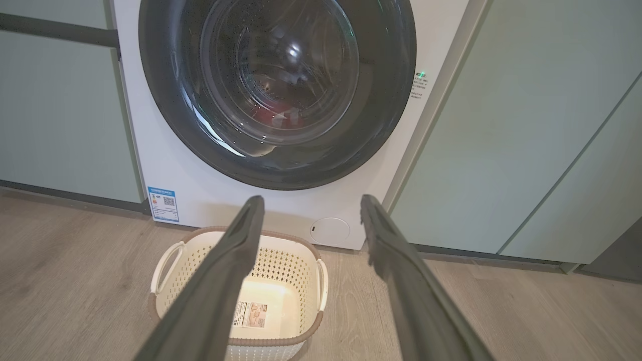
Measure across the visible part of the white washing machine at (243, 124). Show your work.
True size: about 60.8 cm
Opposite edges: (132, 124), (416, 124)
Size in the image = 416 - 132 = 284 px
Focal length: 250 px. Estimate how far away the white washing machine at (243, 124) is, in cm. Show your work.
Depth = focal length * true size / size in the image = 250 * 60.8 / 284 = 53.5 cm
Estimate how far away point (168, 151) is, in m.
0.559
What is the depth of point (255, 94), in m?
0.518
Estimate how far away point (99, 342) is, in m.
0.448
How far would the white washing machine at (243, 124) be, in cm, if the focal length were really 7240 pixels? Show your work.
Depth = focal length * true size / size in the image = 7240 * 60.8 / 284 = 1550.0 cm
